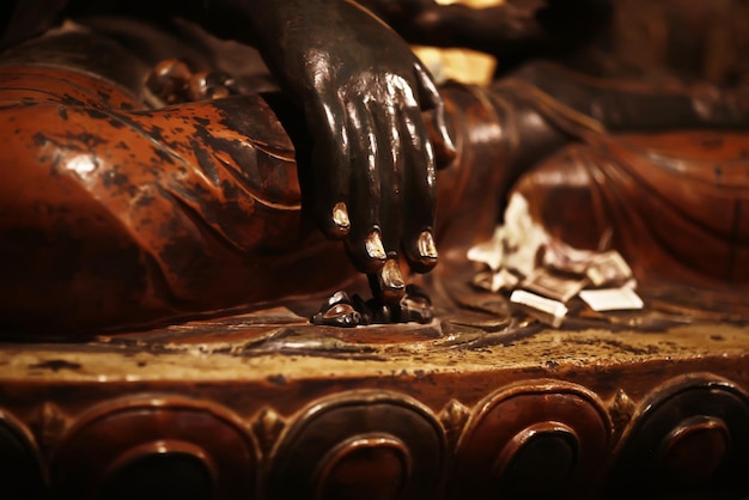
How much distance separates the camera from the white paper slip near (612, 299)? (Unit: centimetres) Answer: I'd say 101.4cm.
